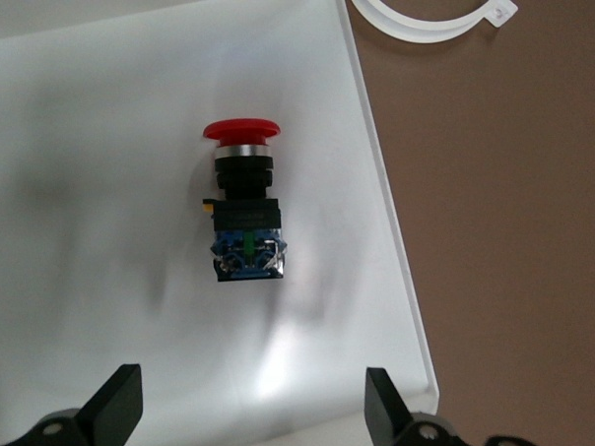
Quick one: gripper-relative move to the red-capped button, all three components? Left: 1.2 centimetres / up: 10.8 centimetres / forward: 3.6 centimetres.
